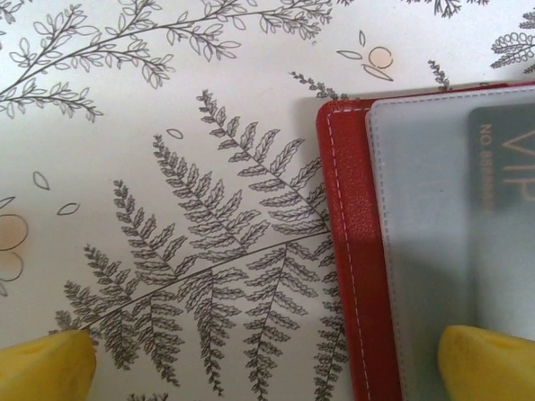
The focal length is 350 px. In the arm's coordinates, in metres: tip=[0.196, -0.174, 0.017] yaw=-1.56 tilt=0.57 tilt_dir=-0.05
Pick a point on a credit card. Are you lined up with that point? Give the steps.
Credit card: at (505, 134)
Going straight down, the gripper lands at: (265, 338)
Error right in the image: about 0.067 m
Error up in the image: about 0.055 m
Image right, in the arm's axes = (cos(yaw), sin(yaw)) = (cos(-1.56), sin(-1.56)) = (0.011, -1.000)
Image up, in the arm's axes = (-sin(yaw), cos(yaw)) = (1.000, 0.011)
Move = error right * image right + error up * image up = 0.067 * (0.011, -1.000) + 0.055 * (1.000, 0.011) = (0.056, -0.066) m
Goal = tip + move = (0.196, -0.174) + (0.056, -0.066) = (0.252, -0.240) m
Length of the move = sqrt(0.056^2 + (-0.066)^2) = 0.087 m
Lined up (within 0.02 m)? 0.087 >= 0.02, so no
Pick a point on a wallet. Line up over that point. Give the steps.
Wallet: at (433, 177)
Going straight down, the gripper lands at: (265, 338)
Error right in the image: about 0.046 m
Error up in the image: about 0.045 m
Image right, in the arm's axes = (cos(yaw), sin(yaw)) = (cos(-1.56), sin(-1.56)) = (0.011, -1.000)
Image up, in the arm's axes = (-sin(yaw), cos(yaw)) = (1.000, 0.011)
Move = error right * image right + error up * image up = 0.046 * (0.011, -1.000) + 0.045 * (1.000, 0.011) = (0.046, -0.046) m
Goal = tip + move = (0.196, -0.174) + (0.046, -0.046) = (0.242, -0.220) m
Length of the move = sqrt(0.046^2 + (-0.046)^2) = 0.065 m
Already lined up (within 0.02 m)? 0.065 >= 0.02, so no
